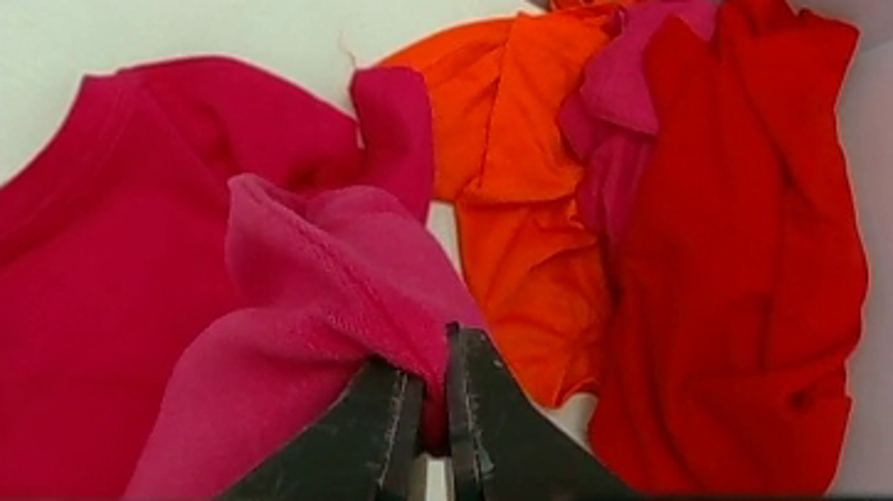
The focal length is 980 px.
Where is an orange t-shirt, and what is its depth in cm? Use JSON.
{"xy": [504, 72], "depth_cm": 59.7}
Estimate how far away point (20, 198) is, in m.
0.46
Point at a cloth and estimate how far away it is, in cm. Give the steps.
Pixel: (741, 262)
Edges: (631, 222), (863, 257)
Size in pixels = sqrt((863 - 631)^2 + (257 - 222)^2) = 235 px
Actual size: about 12.6 cm
Depth = focal length * actual size / size in pixels = 980 * 12.6 / 235 = 52.5 cm
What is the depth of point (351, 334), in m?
0.13
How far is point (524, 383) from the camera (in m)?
0.56
